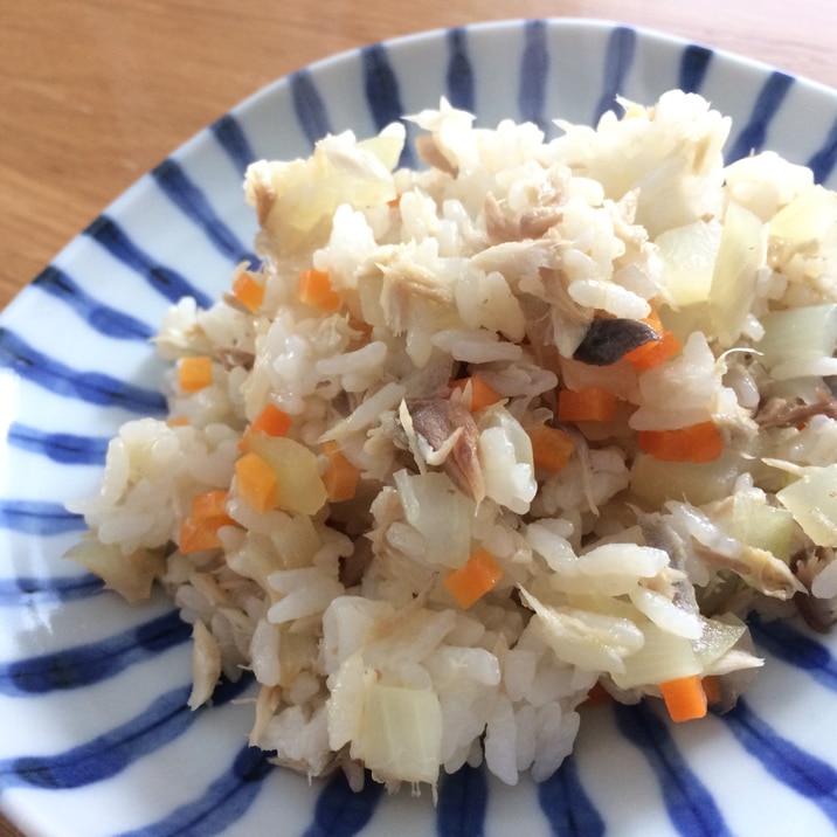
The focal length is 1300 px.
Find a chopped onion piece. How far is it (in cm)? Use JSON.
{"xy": [401, 734], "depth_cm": 14.9}
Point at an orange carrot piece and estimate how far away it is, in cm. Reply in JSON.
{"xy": [683, 443], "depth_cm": 15.9}
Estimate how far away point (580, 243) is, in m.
0.153
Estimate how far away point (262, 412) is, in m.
0.172
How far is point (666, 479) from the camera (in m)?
0.162
